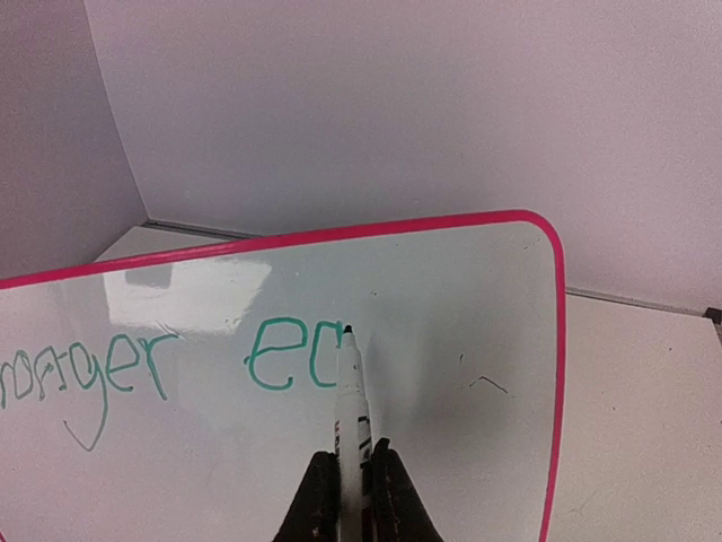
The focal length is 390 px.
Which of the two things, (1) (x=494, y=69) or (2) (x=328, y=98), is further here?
(2) (x=328, y=98)

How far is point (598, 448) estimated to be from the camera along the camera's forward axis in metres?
0.32

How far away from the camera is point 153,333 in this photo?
0.551 ft

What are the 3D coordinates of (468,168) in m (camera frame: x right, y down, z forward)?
(0.151, -0.134, 0.481)

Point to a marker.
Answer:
(352,390)

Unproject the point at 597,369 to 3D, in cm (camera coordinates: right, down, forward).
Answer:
(29.2, 11.7, 39.3)

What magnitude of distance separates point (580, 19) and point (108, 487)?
1.861 ft

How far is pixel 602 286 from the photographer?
50.4 centimetres

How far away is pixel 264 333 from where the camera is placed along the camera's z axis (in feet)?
0.56

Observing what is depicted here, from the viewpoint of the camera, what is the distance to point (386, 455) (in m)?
0.08

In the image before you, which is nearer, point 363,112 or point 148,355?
point 148,355

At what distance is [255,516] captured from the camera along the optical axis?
174 millimetres

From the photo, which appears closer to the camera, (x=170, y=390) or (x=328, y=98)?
(x=170, y=390)

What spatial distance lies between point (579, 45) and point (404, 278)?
370 millimetres

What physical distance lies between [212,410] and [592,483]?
1.162 ft

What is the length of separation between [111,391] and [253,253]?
107 mm

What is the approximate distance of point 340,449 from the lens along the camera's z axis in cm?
8.9

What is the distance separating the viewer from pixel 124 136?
683mm
